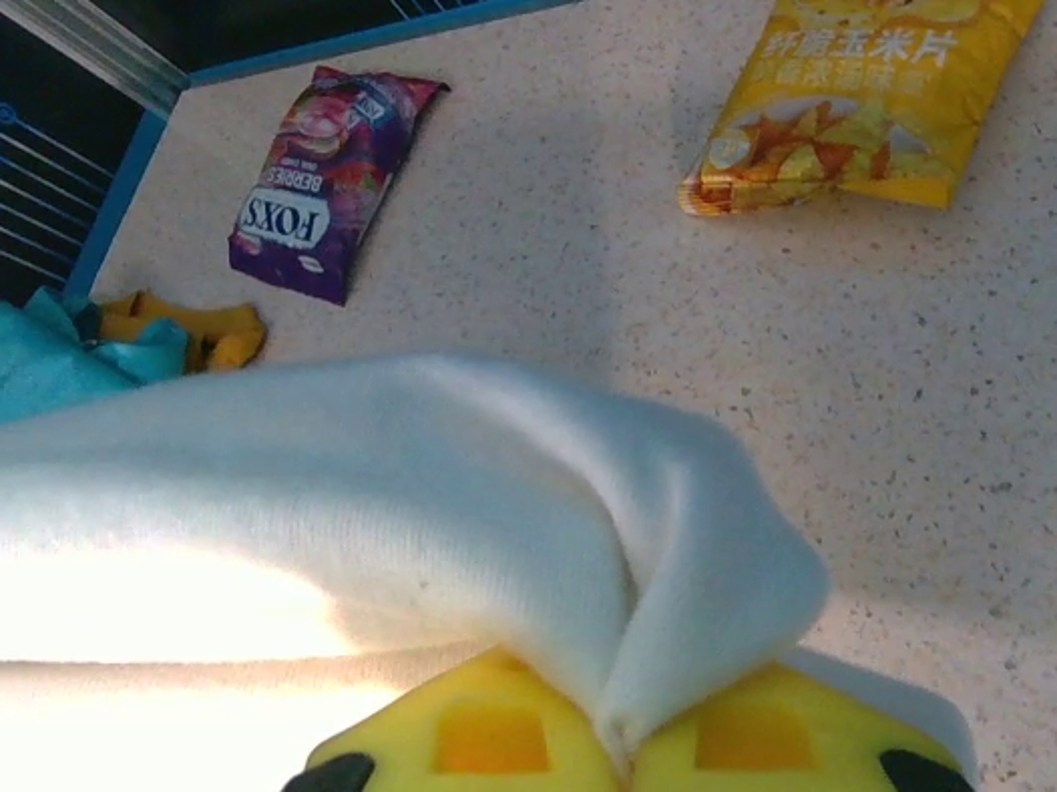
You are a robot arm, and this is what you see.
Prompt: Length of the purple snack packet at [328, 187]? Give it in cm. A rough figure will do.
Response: 16

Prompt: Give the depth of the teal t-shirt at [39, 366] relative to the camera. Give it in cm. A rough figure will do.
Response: 50

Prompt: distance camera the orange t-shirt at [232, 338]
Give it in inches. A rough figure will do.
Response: 20

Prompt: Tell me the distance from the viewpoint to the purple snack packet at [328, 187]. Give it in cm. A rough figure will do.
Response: 50

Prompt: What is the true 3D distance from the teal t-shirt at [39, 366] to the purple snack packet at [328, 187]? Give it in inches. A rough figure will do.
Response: 9

